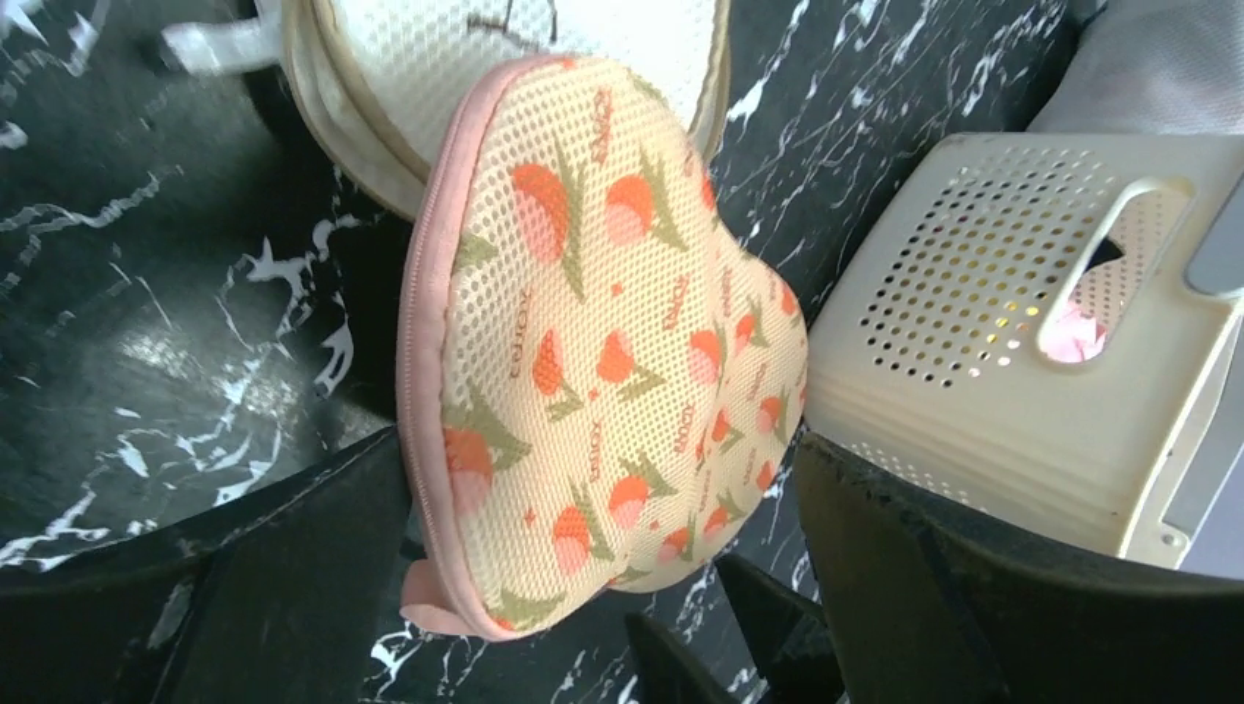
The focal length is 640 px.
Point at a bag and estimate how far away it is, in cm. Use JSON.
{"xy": [584, 473], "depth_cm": 19.9}
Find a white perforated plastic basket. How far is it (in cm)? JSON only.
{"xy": [1048, 440], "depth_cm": 30.6}
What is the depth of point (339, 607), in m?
0.11
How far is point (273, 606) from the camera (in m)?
0.09
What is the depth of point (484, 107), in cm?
14.0
